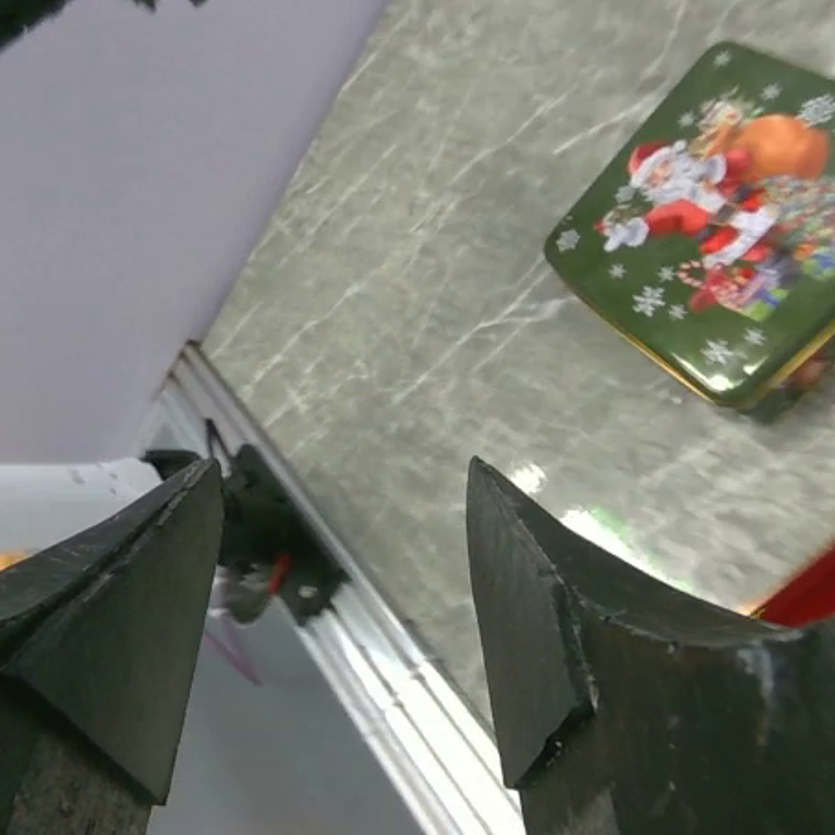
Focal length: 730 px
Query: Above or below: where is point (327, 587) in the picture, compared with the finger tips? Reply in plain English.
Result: In the picture, point (327, 587) is below the finger tips.
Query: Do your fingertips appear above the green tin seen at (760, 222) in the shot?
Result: No.
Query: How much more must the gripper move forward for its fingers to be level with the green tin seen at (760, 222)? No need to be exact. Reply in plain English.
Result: Ignoring sideways offset, the green tin seen at (760, 222) is ahead of the fingertips along the gripper's axis by 242 mm.
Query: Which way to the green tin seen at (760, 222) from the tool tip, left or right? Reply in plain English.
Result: Relative to the gripper, the green tin seen at (760, 222) is on the right.
